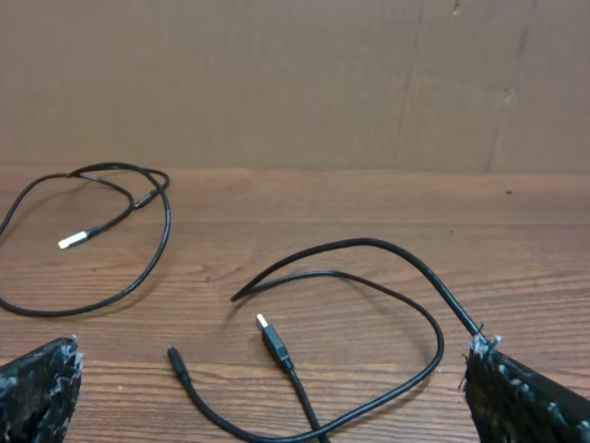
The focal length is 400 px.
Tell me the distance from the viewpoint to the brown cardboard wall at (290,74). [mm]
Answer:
560 mm.
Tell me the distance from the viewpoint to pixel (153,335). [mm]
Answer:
320 mm.
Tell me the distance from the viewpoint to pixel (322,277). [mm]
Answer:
392 mm.
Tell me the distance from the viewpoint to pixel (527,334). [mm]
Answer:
335 mm.
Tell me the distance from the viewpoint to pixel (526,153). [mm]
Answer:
622 mm.
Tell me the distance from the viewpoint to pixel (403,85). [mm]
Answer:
570 mm.
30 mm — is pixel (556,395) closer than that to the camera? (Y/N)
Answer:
N.
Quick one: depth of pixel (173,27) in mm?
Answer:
528 mm.
